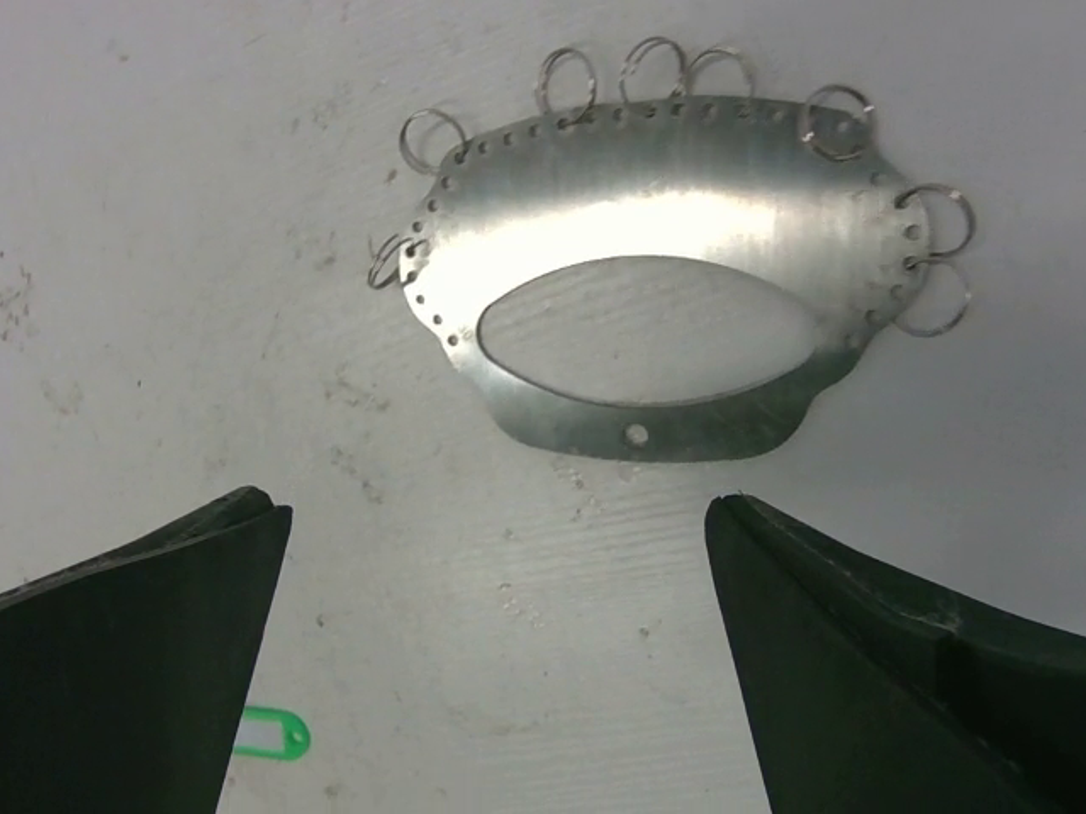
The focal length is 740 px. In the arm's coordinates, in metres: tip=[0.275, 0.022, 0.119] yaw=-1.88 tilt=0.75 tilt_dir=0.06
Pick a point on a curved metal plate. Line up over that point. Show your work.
Curved metal plate: pixel (684, 177)
Going straight down, the gripper lands at: (606, 400)
Gap right in the picture ≈ 0.023 m
Gap up in the picture ≈ 0.075 m
Picture right, in the arm's axes = (cos(yaw), sin(yaw)) = (cos(-1.88), sin(-1.88)) = (-0.304, -0.953)
Picture up, in the arm's axes = (-sin(yaw), cos(yaw)) = (0.953, -0.304)
Move = gap right · picture right + gap up · picture up = 0.023 · (-0.304, -0.953) + 0.075 · (0.953, -0.304) = (0.064, -0.045) m
New position = tip + move = (0.275, 0.022) + (0.064, -0.045) = (0.339, -0.023) m
Length of the move = √(0.064² + (-0.045)²) = 0.078 m
Lined up to begin with (within 0.02 m)? 0.078 ≥ 0.02, so no
